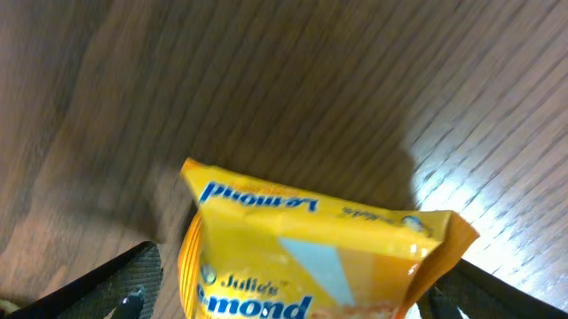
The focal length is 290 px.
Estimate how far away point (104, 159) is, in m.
0.093
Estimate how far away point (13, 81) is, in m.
0.086
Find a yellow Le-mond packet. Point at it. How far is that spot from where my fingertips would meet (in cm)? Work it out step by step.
Where the fingertips would meet: at (280, 263), depth: about 9.5 cm
Yellow Le-mond packet: at (296, 253), depth: about 7.0 cm
Ahead = object depth - fingertip depth = 7.0 - 9.5 = -2.5 cm
Right of the fingertips: about 0.4 cm
Down from the fingertips: about -1.2 cm
Total distance = sqrt(ahead^2 + right^2 + down^2) = sqrt((-2.5)^2 + 0.4^2 + (-1.2)^2) = 2.8 cm
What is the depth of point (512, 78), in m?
0.074
